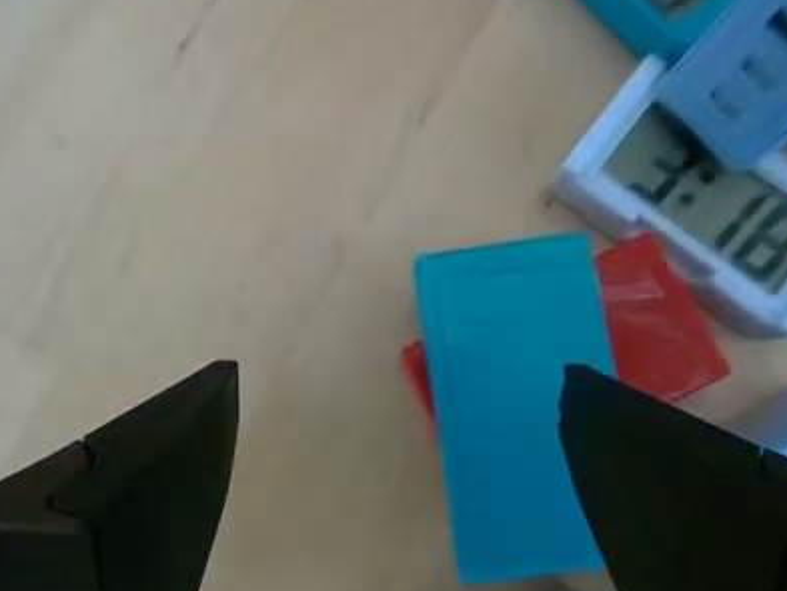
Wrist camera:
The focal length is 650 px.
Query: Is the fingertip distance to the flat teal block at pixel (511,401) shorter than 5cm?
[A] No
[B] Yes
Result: [B] Yes
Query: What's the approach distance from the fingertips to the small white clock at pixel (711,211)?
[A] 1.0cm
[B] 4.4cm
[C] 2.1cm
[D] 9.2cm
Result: [B] 4.4cm
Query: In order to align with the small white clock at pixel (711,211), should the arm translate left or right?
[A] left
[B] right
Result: [B] right
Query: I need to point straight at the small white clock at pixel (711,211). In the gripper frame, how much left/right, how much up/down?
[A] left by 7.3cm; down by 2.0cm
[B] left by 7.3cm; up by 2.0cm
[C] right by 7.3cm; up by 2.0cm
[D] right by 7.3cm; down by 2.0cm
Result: [C] right by 7.3cm; up by 2.0cm
